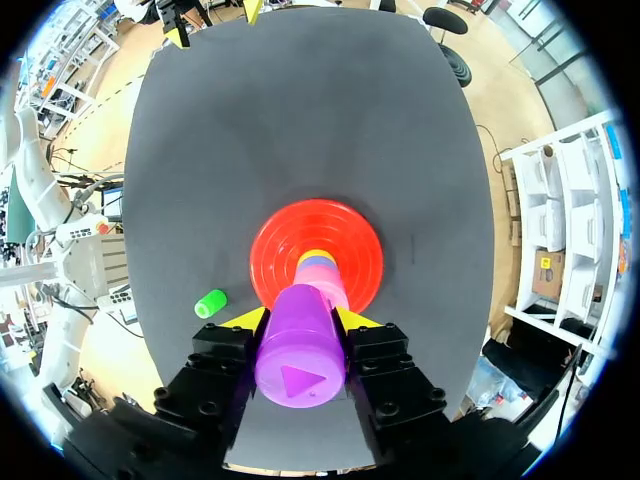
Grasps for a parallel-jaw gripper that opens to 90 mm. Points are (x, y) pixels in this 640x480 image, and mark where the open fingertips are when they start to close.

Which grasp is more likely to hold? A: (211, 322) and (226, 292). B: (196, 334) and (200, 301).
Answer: A

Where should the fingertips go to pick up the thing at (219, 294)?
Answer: [[203, 288], [223, 316]]

